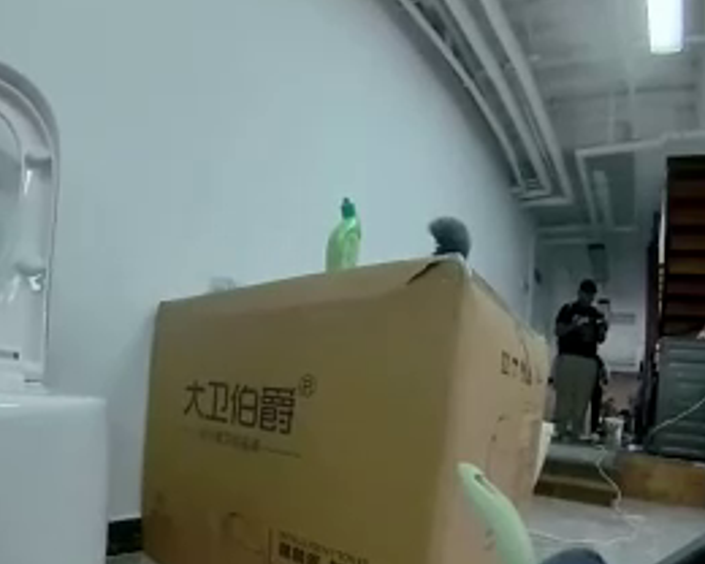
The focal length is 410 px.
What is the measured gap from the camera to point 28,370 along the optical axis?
0.50 metres

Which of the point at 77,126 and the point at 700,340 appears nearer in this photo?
the point at 77,126

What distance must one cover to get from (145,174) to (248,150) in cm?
38.0

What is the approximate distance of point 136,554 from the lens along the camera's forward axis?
0.80m

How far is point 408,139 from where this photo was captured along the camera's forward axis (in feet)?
7.23

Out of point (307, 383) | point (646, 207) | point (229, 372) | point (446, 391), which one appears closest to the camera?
point (446, 391)

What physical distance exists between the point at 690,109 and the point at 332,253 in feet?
11.40

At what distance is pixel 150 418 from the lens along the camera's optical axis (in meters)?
0.91

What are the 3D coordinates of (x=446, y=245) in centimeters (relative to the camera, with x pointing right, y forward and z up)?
(13.6, 61.0, 5.6)

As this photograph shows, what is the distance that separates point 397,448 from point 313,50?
163.8 cm

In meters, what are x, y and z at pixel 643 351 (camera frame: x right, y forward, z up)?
(3.070, 3.758, -0.550)

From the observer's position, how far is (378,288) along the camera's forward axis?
0.59 m

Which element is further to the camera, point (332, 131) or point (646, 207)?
point (646, 207)

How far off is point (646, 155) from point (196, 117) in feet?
11.53

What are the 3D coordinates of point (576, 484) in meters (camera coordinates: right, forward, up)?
(1.349, 2.015, -1.120)

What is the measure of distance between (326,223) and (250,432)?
3.512 feet

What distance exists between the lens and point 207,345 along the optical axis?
2.669 ft

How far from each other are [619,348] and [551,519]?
3115 mm

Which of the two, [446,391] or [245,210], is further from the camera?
[245,210]

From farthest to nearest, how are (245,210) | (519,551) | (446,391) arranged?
(245,210), (446,391), (519,551)

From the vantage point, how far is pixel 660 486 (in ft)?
6.65

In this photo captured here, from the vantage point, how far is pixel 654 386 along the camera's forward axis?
8.164ft

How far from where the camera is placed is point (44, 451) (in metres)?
0.17
